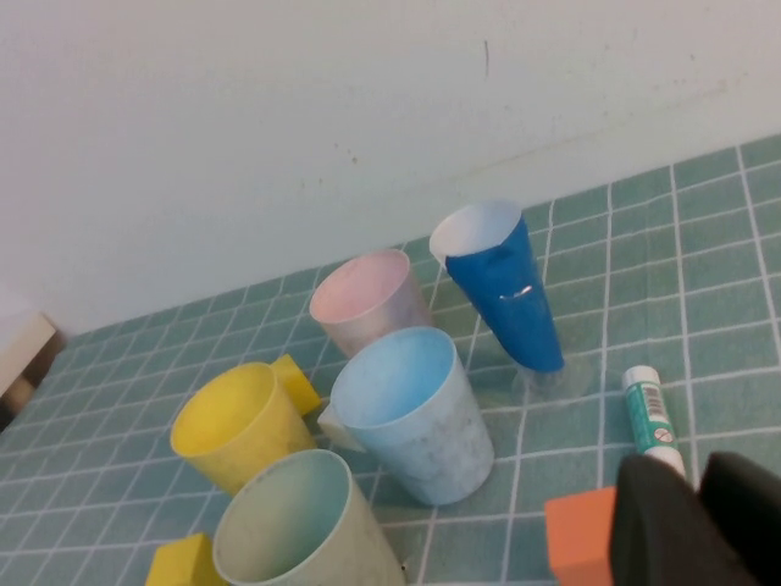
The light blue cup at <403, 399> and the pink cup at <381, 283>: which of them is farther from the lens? The pink cup.
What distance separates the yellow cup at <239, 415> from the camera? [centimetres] 47.6 centimetres.
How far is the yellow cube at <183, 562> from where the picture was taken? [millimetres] 425 millimetres.
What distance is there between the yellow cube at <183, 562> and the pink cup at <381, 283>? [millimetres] 212 millimetres.
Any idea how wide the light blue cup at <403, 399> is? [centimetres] 9.6 centimetres.
